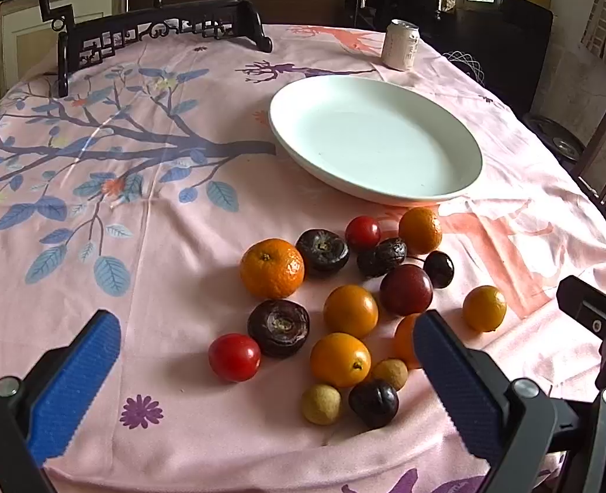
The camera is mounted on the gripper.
Of the spot at pixel (541, 308) and the spot at pixel (411, 404), the shallower in depth is the spot at pixel (411, 404).
The distance of the spot at pixel (298, 454) from the spot at pixel (239, 241) is about 0.18 metres.
Measured from the camera, the spot at pixel (521, 375) is 0.23 metres away.
From the spot at pixel (296, 119) to the spot at pixel (521, 375) it is 0.36 metres.
The spot at pixel (296, 119) appears at a camera distance of 0.41 metres.
The straight-line distance between the spot at pixel (411, 404) and the spot at pixel (541, 308) is 0.15 metres.
The extra depth of the spot at pixel (239, 241) over the spot at pixel (131, 478) is 0.14 metres.
